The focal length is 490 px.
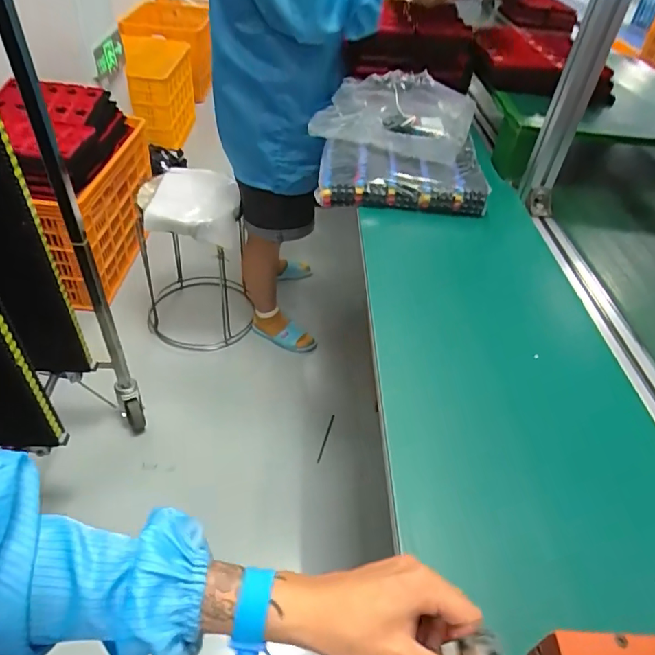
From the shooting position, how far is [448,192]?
84.0 centimetres

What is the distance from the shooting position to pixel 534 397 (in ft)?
2.732

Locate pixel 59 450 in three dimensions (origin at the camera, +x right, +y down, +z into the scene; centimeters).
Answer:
(-64.9, 29.7, 118.5)

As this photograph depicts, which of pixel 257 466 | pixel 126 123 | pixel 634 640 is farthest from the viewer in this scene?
pixel 126 123

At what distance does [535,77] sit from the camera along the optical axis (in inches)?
48.64

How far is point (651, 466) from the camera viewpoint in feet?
2.622

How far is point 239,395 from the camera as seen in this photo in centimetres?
142.7

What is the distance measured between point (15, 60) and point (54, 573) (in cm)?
79.5

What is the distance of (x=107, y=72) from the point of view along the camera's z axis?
196.9cm

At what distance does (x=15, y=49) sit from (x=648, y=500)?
4.069 ft

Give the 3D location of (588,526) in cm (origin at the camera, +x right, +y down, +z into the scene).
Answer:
(44.5, 34.0, 83.5)

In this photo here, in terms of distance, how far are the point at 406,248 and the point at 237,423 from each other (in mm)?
766

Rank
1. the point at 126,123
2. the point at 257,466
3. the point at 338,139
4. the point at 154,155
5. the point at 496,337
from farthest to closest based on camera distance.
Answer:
the point at 154,155 > the point at 126,123 > the point at 257,466 > the point at 338,139 > the point at 496,337

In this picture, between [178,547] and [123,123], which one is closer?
[178,547]

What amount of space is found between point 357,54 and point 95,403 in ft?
3.615

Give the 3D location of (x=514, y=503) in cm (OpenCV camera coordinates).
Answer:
(32.7, 30.8, 85.7)

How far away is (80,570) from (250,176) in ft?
3.358

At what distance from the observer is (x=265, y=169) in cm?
117.8

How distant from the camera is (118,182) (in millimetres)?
1543

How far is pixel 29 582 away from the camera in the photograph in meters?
0.307

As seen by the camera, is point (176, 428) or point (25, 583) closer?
point (25, 583)

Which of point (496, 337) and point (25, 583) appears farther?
point (496, 337)

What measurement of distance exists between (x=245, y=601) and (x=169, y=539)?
0.066 meters
